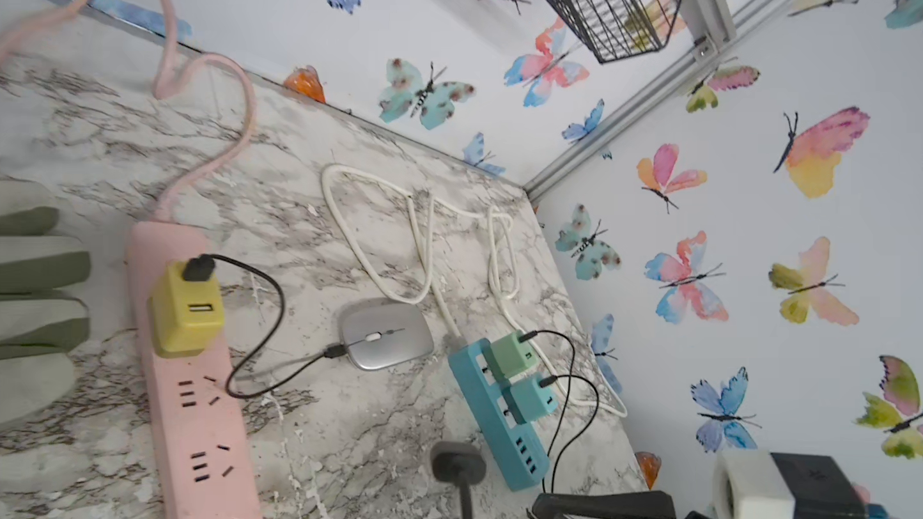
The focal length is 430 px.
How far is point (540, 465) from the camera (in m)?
0.480
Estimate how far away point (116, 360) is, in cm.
26.7
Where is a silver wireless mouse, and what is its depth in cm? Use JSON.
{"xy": [385, 334], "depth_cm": 41.3}
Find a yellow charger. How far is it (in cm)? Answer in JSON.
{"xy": [186, 312], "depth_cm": 23.8}
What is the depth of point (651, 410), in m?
0.784
